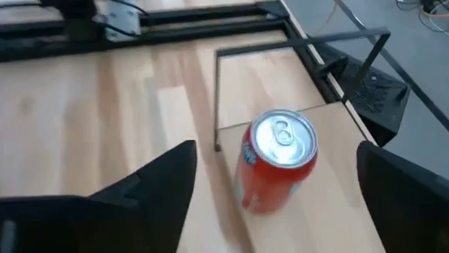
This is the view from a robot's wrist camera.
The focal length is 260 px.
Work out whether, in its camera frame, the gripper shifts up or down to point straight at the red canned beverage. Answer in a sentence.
Aiming the end effector at the red canned beverage requires, in the camera image, a move down.

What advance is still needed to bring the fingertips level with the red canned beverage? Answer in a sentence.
To be level with the red canned beverage, the gripper must still advance 94 mm.

